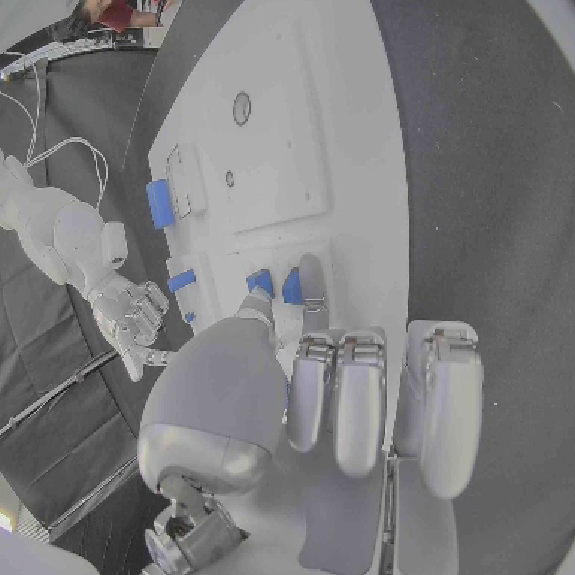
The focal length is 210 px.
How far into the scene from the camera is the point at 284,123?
12.4 cm

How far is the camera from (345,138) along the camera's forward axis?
0.360 ft

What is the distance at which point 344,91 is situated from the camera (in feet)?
0.329

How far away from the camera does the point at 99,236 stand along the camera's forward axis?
0.215 metres

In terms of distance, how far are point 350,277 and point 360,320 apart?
27 mm

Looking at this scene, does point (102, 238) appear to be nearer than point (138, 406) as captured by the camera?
Yes

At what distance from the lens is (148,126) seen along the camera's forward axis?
300 millimetres

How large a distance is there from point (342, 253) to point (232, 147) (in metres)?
0.120

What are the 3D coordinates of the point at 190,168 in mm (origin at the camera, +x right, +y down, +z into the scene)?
(-109, -112, 204)

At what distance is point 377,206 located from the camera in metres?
0.112

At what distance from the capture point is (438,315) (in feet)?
0.353

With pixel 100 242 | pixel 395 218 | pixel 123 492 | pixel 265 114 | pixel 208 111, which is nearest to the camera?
pixel 395 218

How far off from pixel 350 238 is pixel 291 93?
0.088 metres

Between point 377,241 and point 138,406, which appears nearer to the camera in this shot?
point 377,241

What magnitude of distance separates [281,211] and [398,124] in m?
0.091

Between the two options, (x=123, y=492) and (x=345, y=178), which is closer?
(x=345, y=178)

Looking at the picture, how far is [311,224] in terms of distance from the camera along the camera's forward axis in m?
0.145

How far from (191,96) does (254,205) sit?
0.486 feet

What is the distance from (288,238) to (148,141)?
1.242ft

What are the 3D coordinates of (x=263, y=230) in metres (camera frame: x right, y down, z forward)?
(-0.021, -0.040, 0.177)

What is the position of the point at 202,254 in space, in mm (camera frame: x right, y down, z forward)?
(-112, -36, 255)

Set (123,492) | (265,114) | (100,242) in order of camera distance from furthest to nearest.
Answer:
(123,492) → (100,242) → (265,114)

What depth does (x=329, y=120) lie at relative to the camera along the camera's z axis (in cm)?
11.2
